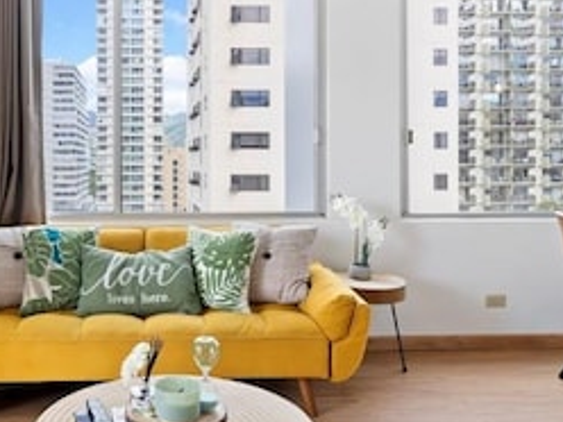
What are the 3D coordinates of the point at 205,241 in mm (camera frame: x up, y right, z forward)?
(-152, -416, 3078)

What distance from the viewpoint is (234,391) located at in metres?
2.09

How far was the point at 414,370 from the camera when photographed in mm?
3614

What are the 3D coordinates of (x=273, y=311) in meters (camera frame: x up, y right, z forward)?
(-0.48, -0.07, 2.97)

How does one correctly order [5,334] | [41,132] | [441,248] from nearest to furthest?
[5,334] → [41,132] → [441,248]

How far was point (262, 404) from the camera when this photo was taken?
1.99 metres

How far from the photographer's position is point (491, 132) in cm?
419

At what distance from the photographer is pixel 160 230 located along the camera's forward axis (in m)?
3.26

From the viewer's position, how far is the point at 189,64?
3.69 metres

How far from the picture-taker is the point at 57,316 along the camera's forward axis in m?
2.70

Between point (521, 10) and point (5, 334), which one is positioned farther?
point (521, 10)

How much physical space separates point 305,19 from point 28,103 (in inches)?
71.3

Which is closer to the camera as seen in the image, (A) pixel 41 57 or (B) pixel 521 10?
(A) pixel 41 57

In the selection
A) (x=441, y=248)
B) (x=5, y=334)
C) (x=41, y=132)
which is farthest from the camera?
(x=441, y=248)

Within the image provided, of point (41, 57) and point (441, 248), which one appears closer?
point (41, 57)

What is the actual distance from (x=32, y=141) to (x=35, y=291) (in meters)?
0.97

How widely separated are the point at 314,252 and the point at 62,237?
157 cm

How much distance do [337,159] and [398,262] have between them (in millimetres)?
739

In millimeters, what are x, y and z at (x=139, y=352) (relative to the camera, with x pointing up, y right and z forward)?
(-451, -468, 1895)

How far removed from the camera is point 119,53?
3566 millimetres

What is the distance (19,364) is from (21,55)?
1.78 m

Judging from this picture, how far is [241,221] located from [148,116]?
0.88 metres

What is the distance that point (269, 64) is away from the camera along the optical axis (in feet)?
12.5
